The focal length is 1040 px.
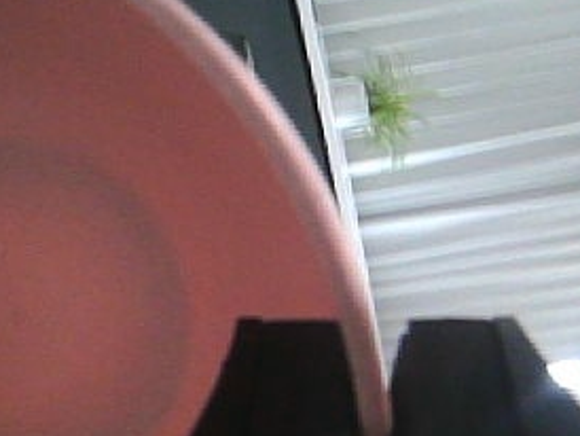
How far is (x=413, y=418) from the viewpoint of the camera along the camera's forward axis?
0.325 feet

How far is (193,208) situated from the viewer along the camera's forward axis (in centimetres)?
15.3

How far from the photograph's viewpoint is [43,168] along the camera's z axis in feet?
0.537

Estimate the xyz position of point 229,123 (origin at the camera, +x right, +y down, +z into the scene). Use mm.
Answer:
(-8, -12, 135)

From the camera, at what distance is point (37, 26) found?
5.58 inches

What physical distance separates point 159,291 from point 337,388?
0.067 m

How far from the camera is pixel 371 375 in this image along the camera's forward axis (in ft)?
0.344

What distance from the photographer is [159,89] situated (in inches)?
5.55

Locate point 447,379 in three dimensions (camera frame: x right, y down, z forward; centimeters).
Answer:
(1.6, 1.6, 10.4)

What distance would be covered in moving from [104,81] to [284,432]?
6.7 cm

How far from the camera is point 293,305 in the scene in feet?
0.466

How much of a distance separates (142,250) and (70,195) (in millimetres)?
14

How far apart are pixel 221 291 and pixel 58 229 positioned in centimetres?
3.0

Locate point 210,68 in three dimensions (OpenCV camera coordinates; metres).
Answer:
(-0.009, -0.016, 0.112)

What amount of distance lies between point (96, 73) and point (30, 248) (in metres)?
0.038

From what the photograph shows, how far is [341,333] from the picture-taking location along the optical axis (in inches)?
4.31

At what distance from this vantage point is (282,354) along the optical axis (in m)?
0.108

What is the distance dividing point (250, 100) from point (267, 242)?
0.116 ft
